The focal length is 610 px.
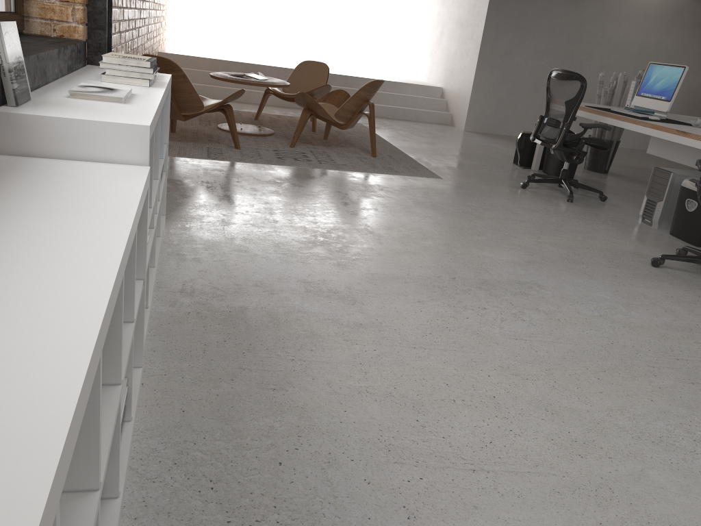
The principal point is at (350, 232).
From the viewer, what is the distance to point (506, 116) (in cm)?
911

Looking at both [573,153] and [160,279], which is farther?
[573,153]

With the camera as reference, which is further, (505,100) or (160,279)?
(505,100)

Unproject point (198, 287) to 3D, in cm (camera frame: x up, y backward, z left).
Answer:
(-24, -262, 66)

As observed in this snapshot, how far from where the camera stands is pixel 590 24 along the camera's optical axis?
894 centimetres

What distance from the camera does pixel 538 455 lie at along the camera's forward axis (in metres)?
1.83

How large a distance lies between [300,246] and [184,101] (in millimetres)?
2414

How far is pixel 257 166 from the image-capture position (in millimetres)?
4972

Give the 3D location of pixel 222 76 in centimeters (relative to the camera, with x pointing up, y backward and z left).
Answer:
(154, -599, 126)

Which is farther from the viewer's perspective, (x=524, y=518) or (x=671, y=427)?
(x=671, y=427)

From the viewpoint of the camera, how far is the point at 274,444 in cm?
171

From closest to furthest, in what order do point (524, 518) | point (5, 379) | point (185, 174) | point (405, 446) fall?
point (5, 379)
point (524, 518)
point (405, 446)
point (185, 174)

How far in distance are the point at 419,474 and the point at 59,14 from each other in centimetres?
259

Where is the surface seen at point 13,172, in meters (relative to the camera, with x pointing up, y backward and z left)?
(0.15, -1.50, 0.83)

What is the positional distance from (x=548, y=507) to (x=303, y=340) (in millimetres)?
1035

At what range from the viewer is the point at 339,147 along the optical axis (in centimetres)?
627

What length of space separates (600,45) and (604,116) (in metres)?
4.24

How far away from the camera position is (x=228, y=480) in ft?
5.10

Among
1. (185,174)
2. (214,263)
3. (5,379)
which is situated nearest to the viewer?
(5,379)

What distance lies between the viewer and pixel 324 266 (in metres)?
3.05

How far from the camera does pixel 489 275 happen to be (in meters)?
3.26

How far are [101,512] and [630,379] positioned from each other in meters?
1.94

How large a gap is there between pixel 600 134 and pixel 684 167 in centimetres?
231
